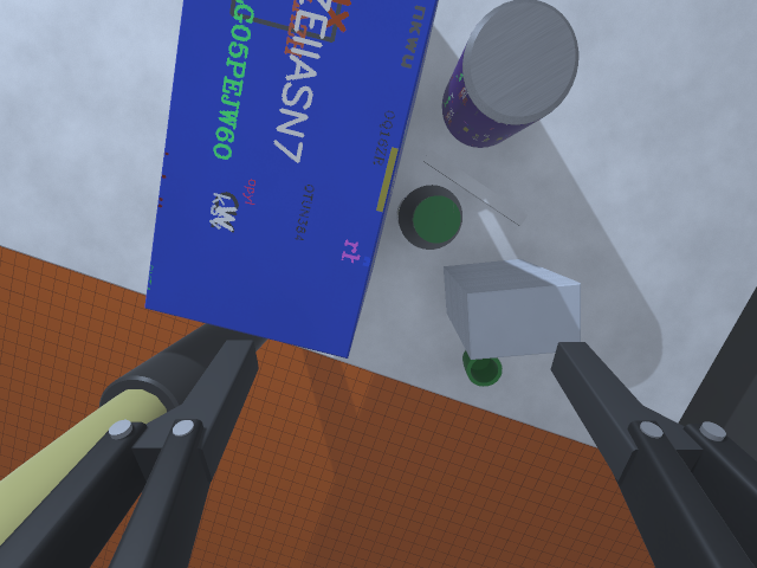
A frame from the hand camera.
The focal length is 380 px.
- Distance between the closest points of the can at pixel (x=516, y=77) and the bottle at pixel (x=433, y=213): 2.0 in
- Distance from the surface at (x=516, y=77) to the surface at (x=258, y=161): 7.3 in
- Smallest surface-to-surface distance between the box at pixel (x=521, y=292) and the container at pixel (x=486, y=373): 1.4 in
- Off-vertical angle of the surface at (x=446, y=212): 90 deg
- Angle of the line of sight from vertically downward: 12 deg
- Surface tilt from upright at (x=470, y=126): 0 deg
